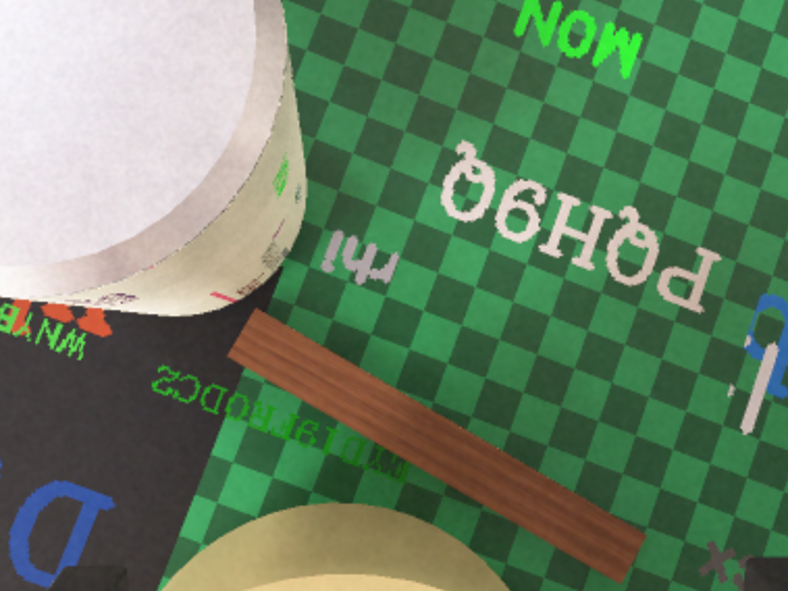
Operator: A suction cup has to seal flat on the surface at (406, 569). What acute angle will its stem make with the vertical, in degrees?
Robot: 89°
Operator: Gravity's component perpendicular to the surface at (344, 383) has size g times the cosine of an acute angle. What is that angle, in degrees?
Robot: 0°
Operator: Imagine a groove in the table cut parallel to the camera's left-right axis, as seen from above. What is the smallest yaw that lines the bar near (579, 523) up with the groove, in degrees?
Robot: 30°
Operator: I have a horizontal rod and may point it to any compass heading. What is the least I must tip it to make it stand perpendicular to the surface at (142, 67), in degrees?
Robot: 90°
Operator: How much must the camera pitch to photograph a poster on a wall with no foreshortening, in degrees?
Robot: 84°
